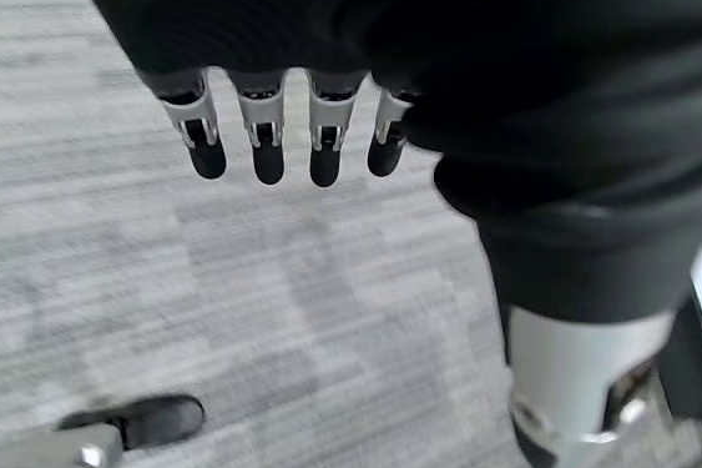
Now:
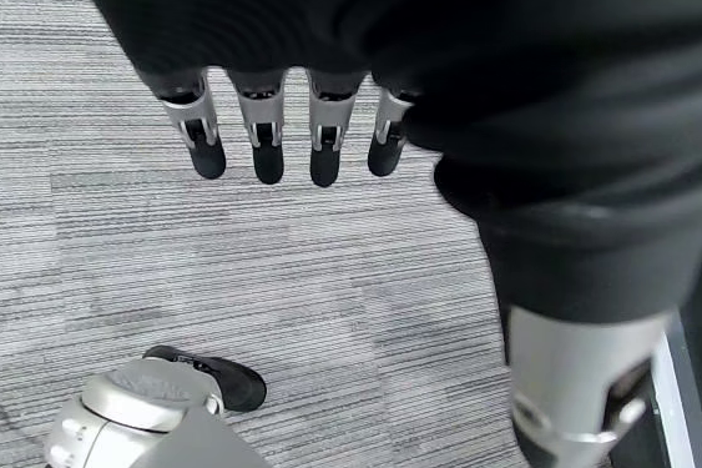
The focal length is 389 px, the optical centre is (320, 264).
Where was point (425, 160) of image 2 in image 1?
hidden
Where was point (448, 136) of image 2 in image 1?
on the gripper
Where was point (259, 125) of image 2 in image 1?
on the gripper
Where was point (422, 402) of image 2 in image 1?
hidden
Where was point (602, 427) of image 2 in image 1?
on the gripper
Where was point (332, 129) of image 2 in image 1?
on the gripper
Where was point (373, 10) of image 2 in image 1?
on the gripper
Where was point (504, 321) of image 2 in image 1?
on the gripper
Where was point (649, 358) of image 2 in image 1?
on the gripper
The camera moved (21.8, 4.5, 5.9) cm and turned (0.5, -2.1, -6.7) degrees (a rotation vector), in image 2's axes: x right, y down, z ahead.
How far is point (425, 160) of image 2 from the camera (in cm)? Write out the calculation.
Same point in image 1: hidden, so can't triangulate
Depth by eye ~ 77.2 cm
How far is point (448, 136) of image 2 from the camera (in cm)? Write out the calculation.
Same point in image 1: it moves with the camera, so can't triangulate
Depth by eye ~ 6.0 cm
